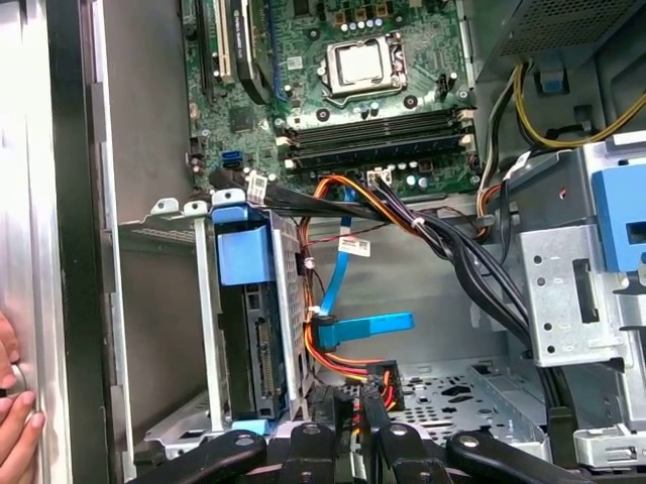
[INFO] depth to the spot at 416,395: 28.5cm
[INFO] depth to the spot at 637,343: 17.3cm
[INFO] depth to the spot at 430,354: 33.9cm
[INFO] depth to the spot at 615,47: 30.9cm
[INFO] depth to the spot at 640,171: 16.8cm
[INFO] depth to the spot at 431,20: 34.0cm
